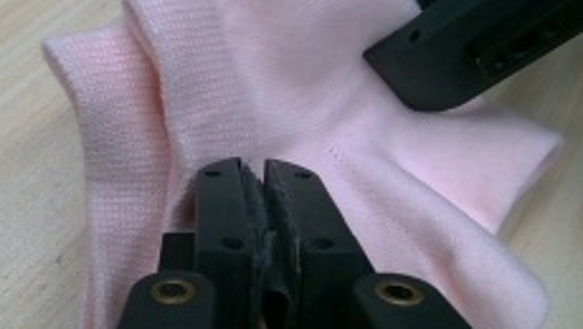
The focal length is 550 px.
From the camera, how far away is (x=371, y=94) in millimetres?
122

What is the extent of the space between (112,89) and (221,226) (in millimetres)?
30

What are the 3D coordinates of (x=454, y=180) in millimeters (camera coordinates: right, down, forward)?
(33, 4, 121)

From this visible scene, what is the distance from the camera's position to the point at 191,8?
0.092 m

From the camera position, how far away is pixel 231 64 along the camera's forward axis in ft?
0.323

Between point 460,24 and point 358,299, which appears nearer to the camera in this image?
point 358,299

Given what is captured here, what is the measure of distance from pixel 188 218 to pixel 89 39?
0.112 feet

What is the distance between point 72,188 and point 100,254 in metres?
0.039

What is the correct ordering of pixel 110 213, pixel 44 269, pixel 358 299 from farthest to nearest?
1. pixel 44 269
2. pixel 110 213
3. pixel 358 299

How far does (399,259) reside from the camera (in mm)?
105

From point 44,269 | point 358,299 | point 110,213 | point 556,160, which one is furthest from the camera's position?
point 556,160

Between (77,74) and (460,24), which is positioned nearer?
(77,74)

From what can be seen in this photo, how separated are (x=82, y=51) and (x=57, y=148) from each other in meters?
0.049

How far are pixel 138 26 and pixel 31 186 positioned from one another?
0.055 metres

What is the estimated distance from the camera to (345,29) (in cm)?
11.4

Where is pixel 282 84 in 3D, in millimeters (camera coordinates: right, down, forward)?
(-2, -15, 108)

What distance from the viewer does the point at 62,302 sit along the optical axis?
10.9 centimetres

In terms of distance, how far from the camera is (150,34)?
0.086m

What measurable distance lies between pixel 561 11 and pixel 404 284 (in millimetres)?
73

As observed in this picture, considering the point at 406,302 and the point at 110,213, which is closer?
the point at 406,302

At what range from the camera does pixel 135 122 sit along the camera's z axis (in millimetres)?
89

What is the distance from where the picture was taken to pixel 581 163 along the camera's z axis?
0.159 meters

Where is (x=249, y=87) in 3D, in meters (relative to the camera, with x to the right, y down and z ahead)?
(-0.008, -0.014, 0.102)
